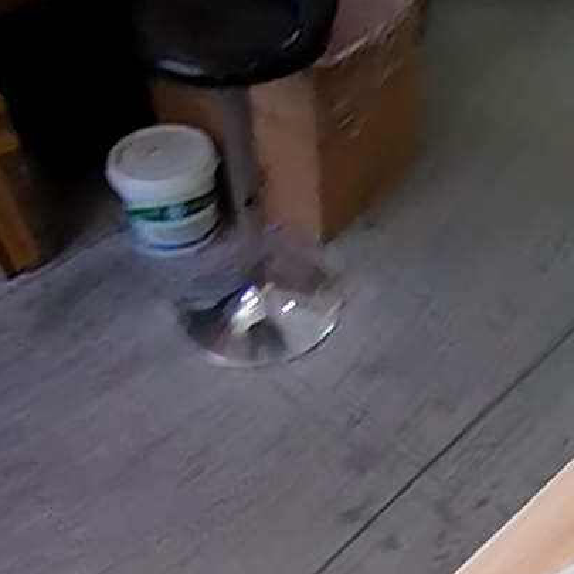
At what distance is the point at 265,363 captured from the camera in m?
1.731

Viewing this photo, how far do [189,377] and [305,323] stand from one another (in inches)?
10.75

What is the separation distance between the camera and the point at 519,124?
2.284 metres

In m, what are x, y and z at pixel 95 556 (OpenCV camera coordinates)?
(-0.338, 0.476, 1.433)

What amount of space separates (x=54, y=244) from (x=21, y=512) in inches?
26.56

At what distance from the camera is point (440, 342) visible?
1713mm

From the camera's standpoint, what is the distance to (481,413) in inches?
62.64

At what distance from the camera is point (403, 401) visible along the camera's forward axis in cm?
162.1

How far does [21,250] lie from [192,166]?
426 mm

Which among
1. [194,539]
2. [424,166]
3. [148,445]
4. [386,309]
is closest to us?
[194,539]

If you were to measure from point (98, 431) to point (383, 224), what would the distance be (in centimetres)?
85.6

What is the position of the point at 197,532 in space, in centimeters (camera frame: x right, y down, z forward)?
(-16.1, 44.3, 145.6)

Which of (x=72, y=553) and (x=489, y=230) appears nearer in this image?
(x=72, y=553)

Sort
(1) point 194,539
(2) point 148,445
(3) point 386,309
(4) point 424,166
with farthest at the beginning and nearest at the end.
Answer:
(4) point 424,166 → (3) point 386,309 → (2) point 148,445 → (1) point 194,539

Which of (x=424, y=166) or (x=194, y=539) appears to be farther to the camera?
(x=424, y=166)

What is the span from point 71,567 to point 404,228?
109.0 centimetres

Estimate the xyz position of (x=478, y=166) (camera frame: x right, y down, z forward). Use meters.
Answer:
(0.516, -0.324, 2.190)

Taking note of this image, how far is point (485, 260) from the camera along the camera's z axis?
1875 mm

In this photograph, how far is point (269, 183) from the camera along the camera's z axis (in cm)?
182.6

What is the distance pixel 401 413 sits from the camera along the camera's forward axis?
63.17 inches

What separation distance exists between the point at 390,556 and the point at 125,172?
3.518 feet

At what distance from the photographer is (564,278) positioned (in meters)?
1.814

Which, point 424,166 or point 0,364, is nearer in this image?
point 0,364
